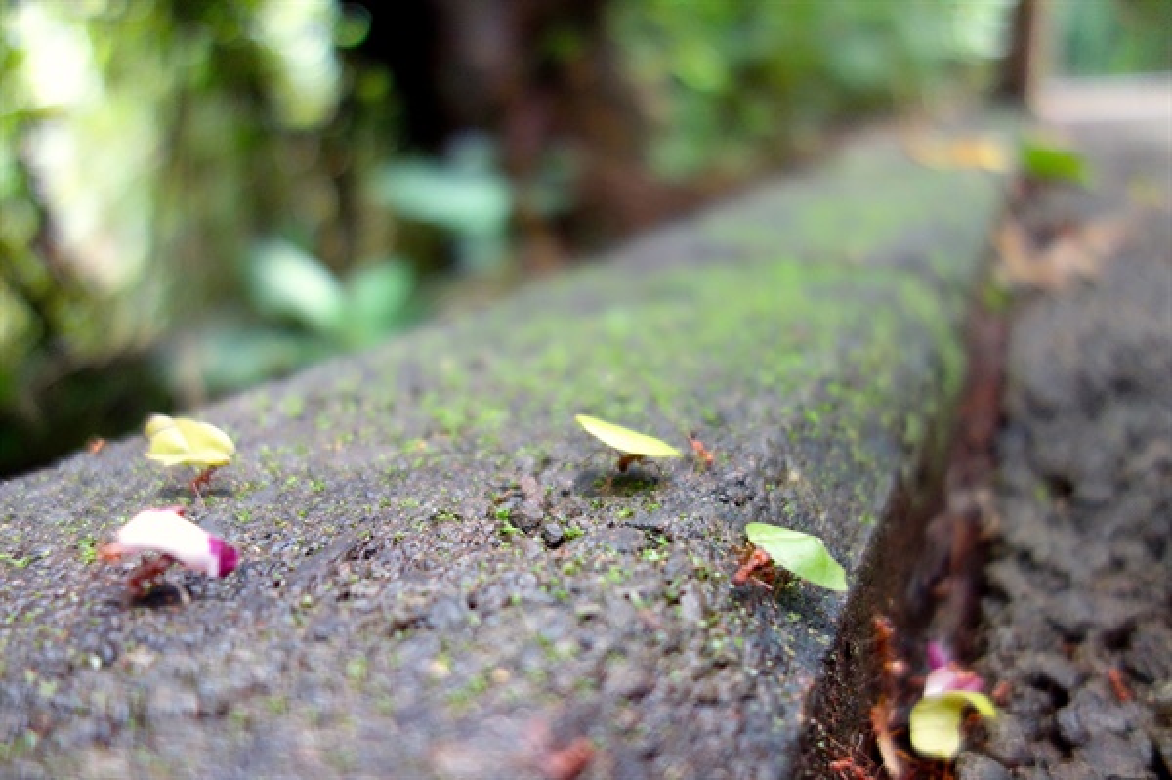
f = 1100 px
Q1. Please identify which of the blurred green leaf located at <446, 196> and the brown fallen leaf located at <1057, 253> is nearest the camera.
A1. Closer: the brown fallen leaf

